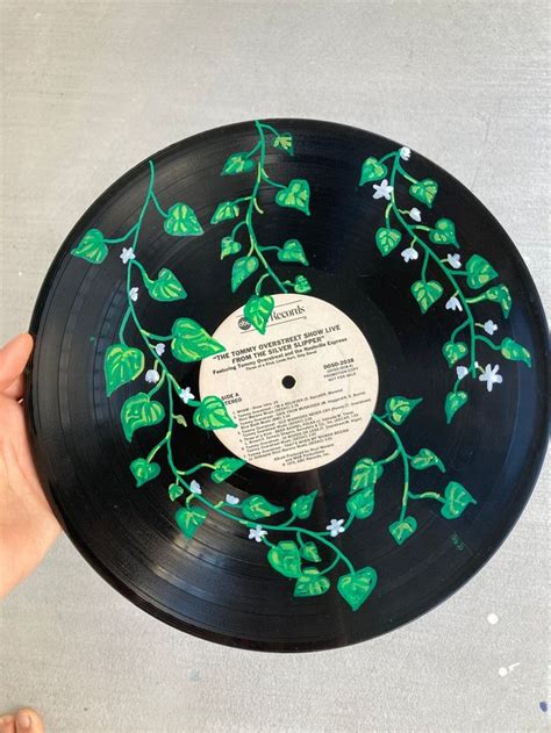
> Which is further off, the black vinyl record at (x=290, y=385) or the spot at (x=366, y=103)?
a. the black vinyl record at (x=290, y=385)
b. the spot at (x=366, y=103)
b
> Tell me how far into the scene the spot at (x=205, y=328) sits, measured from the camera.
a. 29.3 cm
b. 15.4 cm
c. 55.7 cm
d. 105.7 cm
c
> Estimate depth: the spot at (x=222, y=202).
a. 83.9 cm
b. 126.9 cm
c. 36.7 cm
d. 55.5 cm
d
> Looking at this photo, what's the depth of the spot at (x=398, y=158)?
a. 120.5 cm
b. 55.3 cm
b
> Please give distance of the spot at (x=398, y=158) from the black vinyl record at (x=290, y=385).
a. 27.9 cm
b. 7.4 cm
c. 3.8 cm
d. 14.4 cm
d
